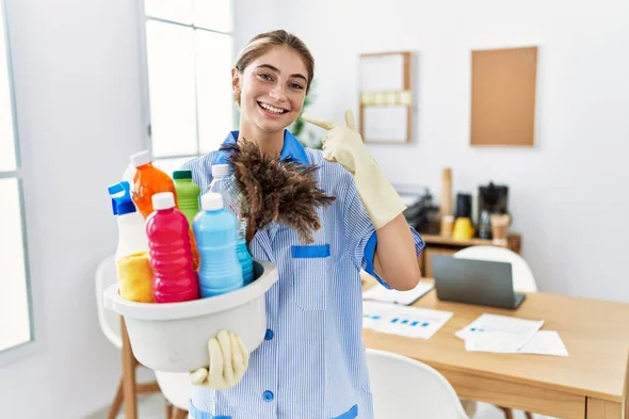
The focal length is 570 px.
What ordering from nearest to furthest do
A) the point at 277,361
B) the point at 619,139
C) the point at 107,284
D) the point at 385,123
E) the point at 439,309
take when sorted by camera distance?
the point at 277,361, the point at 439,309, the point at 107,284, the point at 619,139, the point at 385,123

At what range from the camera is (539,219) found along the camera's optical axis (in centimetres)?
319

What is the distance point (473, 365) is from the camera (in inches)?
59.9

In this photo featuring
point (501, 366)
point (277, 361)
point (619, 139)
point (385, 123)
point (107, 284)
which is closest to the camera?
point (277, 361)

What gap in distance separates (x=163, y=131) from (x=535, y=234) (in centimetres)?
213

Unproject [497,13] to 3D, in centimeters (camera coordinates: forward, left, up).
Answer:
(315, -101, 108)

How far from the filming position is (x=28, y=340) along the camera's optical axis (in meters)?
2.38

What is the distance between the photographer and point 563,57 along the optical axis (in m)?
3.03

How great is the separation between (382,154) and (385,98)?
34 cm

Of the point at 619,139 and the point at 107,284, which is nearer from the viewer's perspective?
the point at 107,284

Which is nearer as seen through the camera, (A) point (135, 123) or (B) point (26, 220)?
(B) point (26, 220)

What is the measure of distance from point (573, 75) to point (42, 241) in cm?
272

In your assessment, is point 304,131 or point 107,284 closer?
point 107,284

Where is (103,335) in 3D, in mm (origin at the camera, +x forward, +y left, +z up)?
(2693, 994, -594)

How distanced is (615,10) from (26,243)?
118 inches

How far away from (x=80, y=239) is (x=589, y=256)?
260 centimetres

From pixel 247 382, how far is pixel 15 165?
67.1 inches

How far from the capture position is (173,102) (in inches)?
121

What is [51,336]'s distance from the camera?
2.45m

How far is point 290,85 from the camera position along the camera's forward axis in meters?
1.09

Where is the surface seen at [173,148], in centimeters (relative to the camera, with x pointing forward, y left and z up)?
(311, 77, 33)

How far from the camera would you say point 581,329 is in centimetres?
176

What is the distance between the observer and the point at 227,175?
2.99ft
